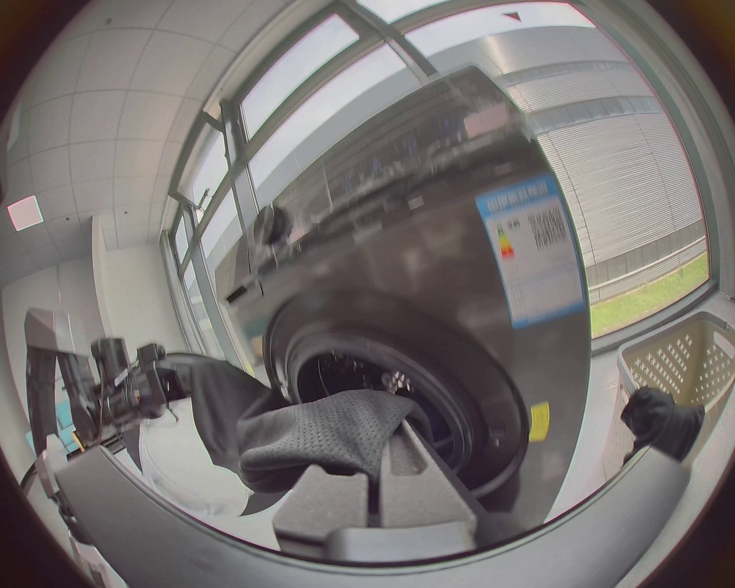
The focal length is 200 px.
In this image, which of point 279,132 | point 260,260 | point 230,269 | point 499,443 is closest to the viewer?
point 499,443

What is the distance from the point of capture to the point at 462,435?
195 millimetres

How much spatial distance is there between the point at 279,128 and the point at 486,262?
5.662 feet

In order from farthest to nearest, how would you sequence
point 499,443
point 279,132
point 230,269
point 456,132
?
point 279,132 > point 230,269 > point 499,443 > point 456,132

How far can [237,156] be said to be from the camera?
1329mm

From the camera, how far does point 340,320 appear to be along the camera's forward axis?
24.5cm

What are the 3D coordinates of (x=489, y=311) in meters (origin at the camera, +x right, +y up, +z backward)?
(0.102, -0.016, -0.151)

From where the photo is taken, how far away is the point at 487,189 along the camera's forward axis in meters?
0.127

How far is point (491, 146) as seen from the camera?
11.4 centimetres

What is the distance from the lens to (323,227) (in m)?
0.201

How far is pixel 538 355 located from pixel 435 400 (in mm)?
117

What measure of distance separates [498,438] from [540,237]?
22.3 cm

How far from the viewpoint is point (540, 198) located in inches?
4.35

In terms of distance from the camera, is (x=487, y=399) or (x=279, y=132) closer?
(x=487, y=399)

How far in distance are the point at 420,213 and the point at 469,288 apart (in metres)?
0.074

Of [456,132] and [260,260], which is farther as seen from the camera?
[260,260]

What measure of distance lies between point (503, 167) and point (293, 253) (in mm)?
233

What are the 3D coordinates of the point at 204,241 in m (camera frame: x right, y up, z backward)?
(-2.128, 0.676, -2.107)

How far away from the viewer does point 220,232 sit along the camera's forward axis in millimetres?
1805

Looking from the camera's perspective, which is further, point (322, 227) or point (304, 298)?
point (304, 298)

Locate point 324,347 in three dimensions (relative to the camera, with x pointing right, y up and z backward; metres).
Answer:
(-0.058, -0.074, -0.263)

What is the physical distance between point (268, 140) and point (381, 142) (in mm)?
1679

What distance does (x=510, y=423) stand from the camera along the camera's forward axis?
0.163 metres
